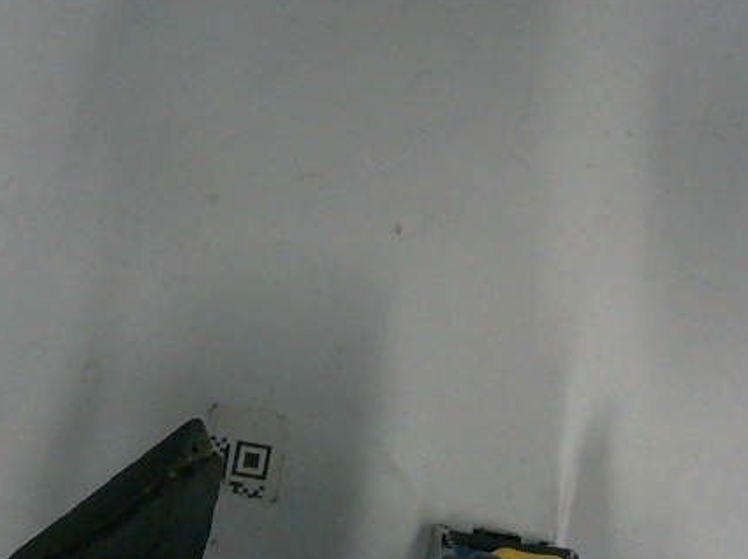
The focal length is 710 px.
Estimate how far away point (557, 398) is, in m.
0.16
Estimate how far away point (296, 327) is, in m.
0.16
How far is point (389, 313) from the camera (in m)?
0.16
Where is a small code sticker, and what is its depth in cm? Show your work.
Position in the image: (249, 436)
Endpoints: (240, 497), (249, 408)
Size in the image = √((249 − 240)² + (497 − 408)²) = 89 px
Actual size ≈ 1.9 cm
Distance from the camera = focal length × actual size / size in the image = 710 × 1.9 / 89 = 15.2 cm
